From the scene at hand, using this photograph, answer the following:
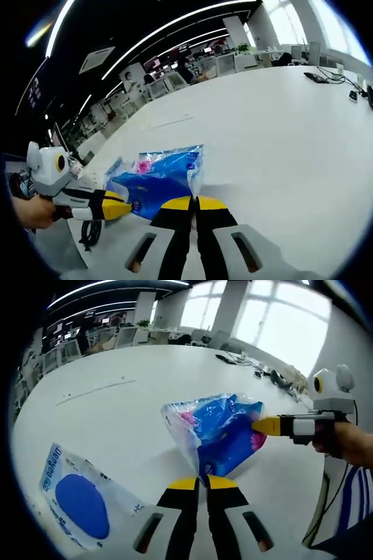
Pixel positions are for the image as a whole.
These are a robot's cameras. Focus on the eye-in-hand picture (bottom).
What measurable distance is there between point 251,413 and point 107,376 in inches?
17.32

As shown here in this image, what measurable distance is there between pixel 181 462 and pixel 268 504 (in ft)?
0.547

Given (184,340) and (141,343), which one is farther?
(141,343)

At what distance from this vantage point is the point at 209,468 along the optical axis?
12.7 cm

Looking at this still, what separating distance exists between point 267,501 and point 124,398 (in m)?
0.365

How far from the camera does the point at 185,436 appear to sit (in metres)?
0.130

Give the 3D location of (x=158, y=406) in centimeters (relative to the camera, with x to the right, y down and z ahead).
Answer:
(-8.8, -4.0, 26.0)

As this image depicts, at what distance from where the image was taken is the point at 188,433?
0.127 meters

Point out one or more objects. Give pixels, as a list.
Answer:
- striped sleeve (355, 496)

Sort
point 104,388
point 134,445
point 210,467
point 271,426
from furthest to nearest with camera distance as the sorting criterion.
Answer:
point 104,388, point 134,445, point 271,426, point 210,467

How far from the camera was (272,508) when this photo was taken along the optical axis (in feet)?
0.472

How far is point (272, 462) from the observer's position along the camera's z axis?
0.218m

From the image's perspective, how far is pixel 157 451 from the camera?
0.604ft

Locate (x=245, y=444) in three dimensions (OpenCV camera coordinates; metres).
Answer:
(0.064, 0.028, 0.159)

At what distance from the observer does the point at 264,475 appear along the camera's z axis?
0.192m

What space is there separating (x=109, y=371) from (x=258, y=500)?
569mm

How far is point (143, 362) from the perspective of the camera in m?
0.439

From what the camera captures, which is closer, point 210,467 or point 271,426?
point 210,467
